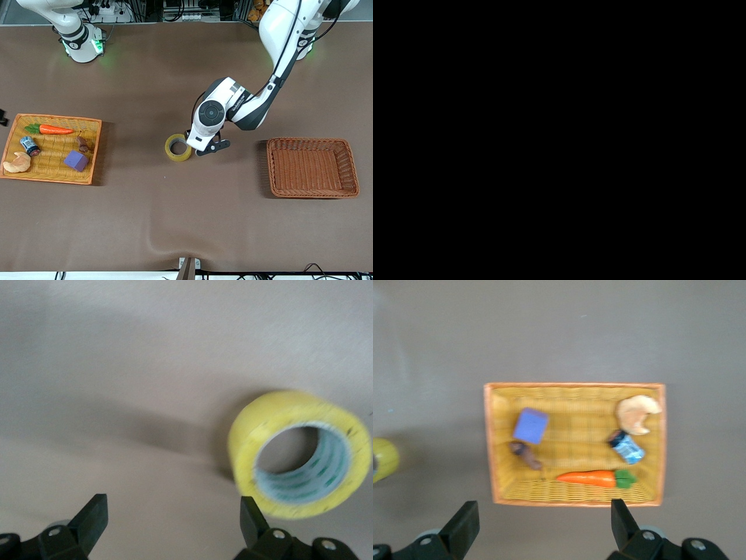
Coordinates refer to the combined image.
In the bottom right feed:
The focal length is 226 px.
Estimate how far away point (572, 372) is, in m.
0.555
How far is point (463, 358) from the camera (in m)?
0.557
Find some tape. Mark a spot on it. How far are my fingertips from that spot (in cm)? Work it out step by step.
Where the fingertips would meet: pixel (546, 503), depth ≈ 16.4 cm
Tape: pixel (382, 459), depth ≈ 54.9 cm
Forward = object depth − fingertip depth = 54.9 − 16.4 = 38.5 cm
Right of the fingertips ≈ -42.9 cm
Down from the fingertips ≈ 3.5 cm
Total distance = √(forward² + right² + down²) = √(38.5² + (-42.9)² + 3.5²) = 57.7 cm
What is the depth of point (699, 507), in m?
0.589
